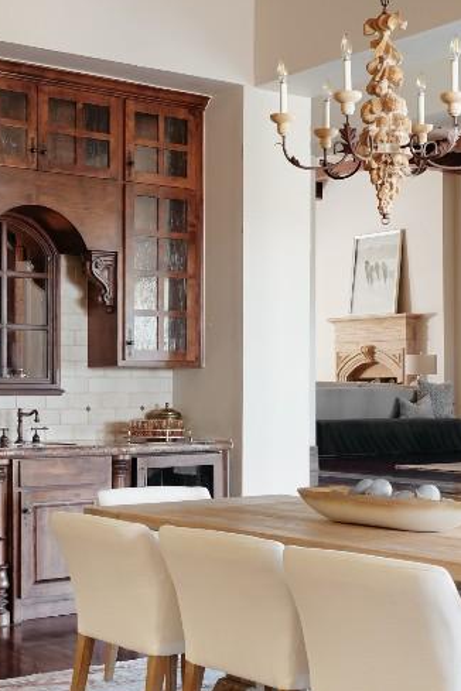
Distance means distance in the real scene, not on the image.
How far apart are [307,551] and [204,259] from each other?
422 centimetres

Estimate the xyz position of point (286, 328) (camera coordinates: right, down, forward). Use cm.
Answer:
(31, -9, 693)

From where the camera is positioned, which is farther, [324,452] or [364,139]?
[324,452]

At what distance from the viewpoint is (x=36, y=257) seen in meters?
6.75

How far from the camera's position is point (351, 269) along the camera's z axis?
657 inches

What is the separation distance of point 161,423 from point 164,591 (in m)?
3.35

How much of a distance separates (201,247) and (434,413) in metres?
6.66

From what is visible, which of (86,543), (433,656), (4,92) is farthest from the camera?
(4,92)

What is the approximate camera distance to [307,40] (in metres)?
6.42

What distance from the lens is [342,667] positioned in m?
2.96

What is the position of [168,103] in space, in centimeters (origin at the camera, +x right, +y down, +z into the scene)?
(-34, -134, 686)

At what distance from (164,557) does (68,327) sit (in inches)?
140

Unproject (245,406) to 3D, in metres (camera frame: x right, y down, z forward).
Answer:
(0.08, 0.33, 6.76)

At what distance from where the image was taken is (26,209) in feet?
21.4

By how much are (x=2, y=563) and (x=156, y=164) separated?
2.35 metres

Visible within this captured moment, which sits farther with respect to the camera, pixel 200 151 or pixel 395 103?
pixel 200 151

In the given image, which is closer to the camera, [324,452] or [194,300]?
[194,300]

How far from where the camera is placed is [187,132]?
22.8 ft

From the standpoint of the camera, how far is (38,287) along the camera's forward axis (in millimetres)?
6753

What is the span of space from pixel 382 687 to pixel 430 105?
19.8ft

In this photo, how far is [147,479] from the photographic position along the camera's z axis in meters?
6.55

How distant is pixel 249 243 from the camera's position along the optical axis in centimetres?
678

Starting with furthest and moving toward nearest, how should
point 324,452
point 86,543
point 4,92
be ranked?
1. point 324,452
2. point 4,92
3. point 86,543
